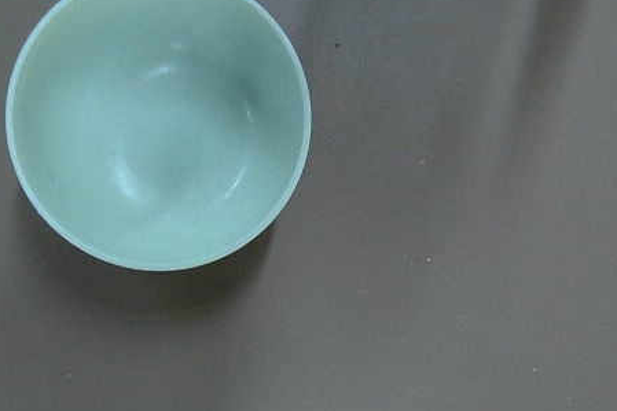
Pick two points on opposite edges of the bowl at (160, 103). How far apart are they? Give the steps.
True span ≈ 13.4 cm
Edge pixels: (6, 118), (309, 118)
Span in pixels = 309 - 6 = 303 px
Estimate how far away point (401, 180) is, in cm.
34.2
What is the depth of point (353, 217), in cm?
34.1
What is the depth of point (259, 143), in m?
0.324
